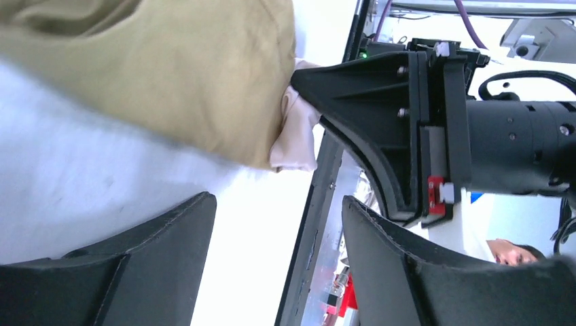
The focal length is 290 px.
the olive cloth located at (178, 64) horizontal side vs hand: left
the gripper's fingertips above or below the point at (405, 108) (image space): below
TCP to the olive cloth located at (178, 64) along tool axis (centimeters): 1
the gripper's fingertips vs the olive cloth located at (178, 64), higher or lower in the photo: lower
